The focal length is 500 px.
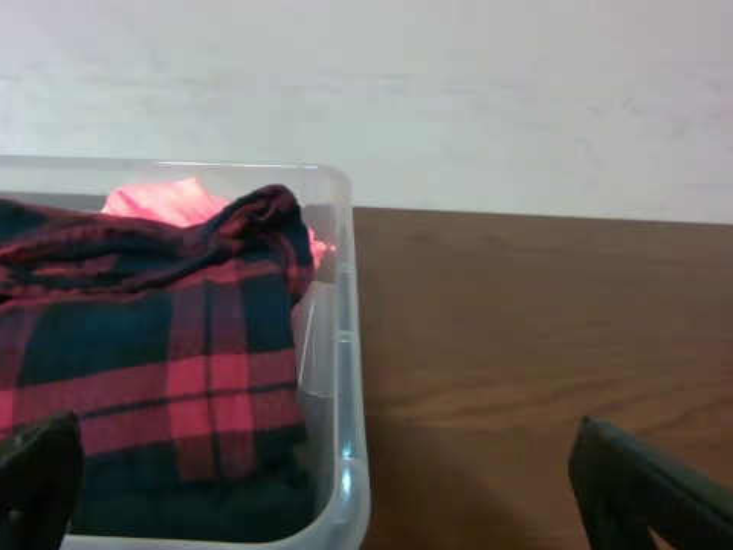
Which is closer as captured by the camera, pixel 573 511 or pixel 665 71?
pixel 573 511

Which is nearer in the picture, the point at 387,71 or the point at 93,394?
the point at 93,394

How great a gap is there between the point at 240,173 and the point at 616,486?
0.978ft

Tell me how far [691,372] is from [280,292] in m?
0.346

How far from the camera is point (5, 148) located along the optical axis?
567 mm

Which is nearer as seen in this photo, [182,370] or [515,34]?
[182,370]

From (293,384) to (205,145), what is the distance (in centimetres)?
47.4

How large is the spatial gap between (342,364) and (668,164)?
0.590 meters

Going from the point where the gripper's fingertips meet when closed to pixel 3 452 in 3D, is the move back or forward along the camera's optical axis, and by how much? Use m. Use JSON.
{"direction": "back", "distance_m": 0.024}

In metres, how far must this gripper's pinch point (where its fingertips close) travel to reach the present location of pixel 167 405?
0.095

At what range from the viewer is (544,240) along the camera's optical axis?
0.575 meters

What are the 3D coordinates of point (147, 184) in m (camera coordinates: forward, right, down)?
(0.329, -0.151, -0.063)

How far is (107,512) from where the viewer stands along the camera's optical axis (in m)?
0.171

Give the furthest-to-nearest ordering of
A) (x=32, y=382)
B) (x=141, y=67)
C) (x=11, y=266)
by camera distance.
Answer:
(x=141, y=67) > (x=11, y=266) > (x=32, y=382)

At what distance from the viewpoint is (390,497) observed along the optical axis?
0.278 metres

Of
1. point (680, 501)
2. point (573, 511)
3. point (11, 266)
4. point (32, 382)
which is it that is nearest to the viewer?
point (680, 501)

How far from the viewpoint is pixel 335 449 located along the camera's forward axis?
0.455 ft

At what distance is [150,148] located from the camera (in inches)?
22.59

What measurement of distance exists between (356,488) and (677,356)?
374mm

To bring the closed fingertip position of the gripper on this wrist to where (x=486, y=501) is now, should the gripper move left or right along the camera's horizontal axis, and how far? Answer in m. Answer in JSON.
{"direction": "right", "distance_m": 0.075}

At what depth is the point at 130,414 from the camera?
16.3 cm

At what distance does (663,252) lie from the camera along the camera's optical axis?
56.8cm

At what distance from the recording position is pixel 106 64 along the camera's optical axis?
52.5 centimetres

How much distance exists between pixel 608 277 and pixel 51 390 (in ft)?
1.625

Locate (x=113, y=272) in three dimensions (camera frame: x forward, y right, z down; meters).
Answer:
(0.223, -0.119, -0.001)

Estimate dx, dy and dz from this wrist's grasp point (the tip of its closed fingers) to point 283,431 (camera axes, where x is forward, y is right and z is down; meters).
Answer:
(0.078, -0.021, 0.021)

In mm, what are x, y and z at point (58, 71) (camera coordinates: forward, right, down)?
(527, -347, -230)
